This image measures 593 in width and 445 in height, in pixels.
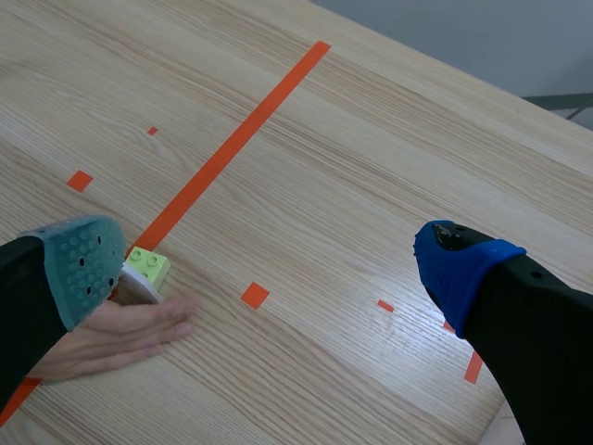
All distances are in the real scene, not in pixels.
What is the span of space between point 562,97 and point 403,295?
61.16 inches

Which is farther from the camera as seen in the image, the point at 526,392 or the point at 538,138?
the point at 538,138

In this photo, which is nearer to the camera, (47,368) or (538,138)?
(47,368)

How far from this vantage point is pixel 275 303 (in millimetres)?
332

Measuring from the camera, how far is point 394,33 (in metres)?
1.078

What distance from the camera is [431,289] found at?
0.103 meters

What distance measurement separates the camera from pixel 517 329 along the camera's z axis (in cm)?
7.6

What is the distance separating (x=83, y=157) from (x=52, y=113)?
75 millimetres

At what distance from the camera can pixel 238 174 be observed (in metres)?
0.386

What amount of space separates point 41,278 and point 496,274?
10.3cm

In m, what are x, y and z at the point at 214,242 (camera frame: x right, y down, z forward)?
(-0.085, 0.021, 0.352)

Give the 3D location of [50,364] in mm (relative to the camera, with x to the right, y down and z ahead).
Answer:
(-185, 106, 263)

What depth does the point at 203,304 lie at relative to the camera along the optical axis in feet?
1.070

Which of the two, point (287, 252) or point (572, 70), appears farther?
point (572, 70)

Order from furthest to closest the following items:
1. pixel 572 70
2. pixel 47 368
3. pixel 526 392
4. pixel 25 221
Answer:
pixel 572 70 → pixel 25 221 → pixel 47 368 → pixel 526 392

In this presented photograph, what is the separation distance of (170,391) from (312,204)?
214mm

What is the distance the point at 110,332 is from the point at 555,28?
4.700 feet

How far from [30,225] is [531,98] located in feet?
5.418

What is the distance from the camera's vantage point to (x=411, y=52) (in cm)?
48.9

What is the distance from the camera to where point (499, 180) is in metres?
0.412

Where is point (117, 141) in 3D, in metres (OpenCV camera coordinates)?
(-0.202, -0.086, 0.392)

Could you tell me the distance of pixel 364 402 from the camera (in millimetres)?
303

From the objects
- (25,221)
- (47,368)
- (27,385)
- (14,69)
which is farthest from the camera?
(14,69)
